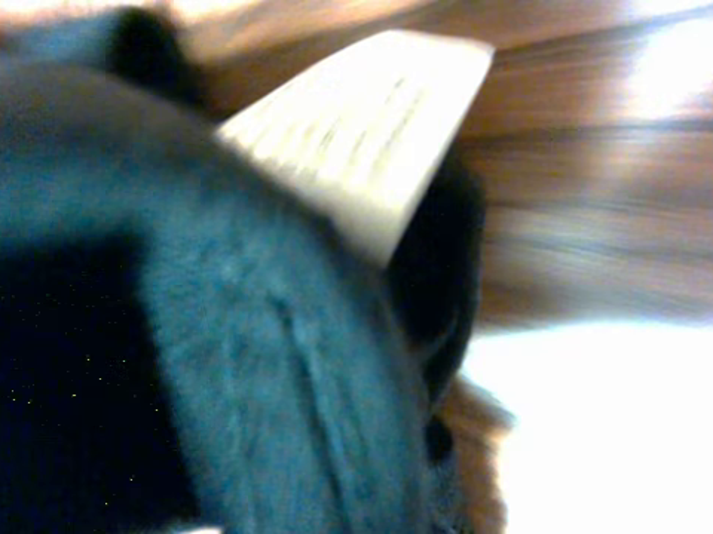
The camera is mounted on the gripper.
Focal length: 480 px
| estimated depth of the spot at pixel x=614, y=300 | 2.9 inches |
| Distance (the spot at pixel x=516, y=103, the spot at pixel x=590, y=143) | 0.4 inches |
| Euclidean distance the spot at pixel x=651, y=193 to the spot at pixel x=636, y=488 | 2.4 inches |
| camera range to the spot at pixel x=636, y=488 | 3.6 inches |
